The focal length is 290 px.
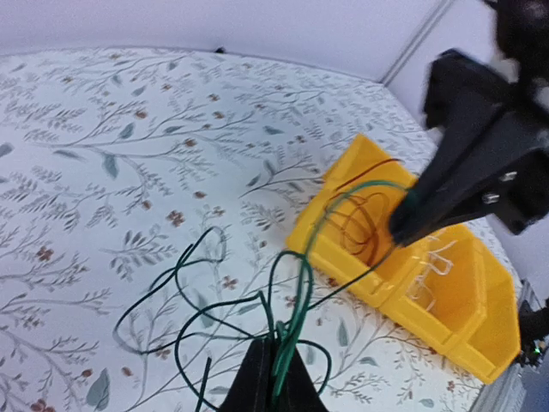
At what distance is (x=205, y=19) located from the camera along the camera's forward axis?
1.463 ft

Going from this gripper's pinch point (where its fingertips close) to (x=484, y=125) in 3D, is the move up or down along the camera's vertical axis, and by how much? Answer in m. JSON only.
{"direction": "up", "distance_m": 0.084}

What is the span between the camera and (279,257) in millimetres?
293

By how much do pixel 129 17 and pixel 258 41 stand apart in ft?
0.877

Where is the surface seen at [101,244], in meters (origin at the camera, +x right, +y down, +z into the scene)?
(-0.147, 0.036, 0.222)

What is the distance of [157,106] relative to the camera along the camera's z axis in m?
0.345

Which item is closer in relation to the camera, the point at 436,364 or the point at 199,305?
the point at 199,305

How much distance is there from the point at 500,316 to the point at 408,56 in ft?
2.482

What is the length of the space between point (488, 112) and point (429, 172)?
41 millimetres

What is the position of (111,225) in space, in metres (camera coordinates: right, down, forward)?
(-0.143, 0.021, 0.235)

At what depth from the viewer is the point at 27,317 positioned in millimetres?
158

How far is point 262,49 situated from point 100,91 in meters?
0.366

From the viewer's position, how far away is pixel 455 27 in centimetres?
62.0

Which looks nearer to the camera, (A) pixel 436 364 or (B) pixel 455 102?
(B) pixel 455 102

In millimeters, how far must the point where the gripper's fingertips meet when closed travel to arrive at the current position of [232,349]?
149

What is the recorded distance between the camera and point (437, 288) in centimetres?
35.6

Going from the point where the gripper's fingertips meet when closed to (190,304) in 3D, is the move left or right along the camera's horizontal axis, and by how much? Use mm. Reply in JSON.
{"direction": "left", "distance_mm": 69}

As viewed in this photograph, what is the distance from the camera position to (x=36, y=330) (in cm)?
15.7

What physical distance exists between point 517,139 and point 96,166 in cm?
32.8

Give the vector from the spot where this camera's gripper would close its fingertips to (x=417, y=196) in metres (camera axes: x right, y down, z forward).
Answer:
(0.059, -0.054, 0.017)

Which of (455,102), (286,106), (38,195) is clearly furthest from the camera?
(286,106)

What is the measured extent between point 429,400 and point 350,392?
0.126 m

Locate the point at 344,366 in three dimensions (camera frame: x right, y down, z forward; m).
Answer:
(0.071, 0.161, 0.250)

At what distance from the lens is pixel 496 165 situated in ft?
0.311

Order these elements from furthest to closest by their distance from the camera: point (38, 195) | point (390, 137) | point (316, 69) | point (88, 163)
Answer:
point (316, 69) → point (390, 137) → point (88, 163) → point (38, 195)

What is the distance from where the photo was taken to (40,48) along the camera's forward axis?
0.318 meters
